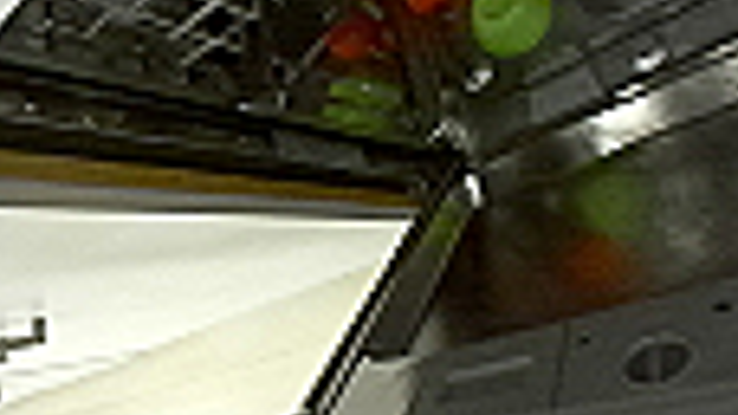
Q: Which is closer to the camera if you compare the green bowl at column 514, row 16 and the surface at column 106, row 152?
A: surface at column 106, row 152
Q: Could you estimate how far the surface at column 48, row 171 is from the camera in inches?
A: 16.3
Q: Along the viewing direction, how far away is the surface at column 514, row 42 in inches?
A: 30.3
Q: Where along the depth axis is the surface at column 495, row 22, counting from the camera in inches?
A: 30.0
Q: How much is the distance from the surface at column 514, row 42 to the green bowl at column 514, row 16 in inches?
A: 1.4
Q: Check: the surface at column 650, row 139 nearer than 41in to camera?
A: Yes.
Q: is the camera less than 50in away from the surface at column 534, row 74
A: Yes.
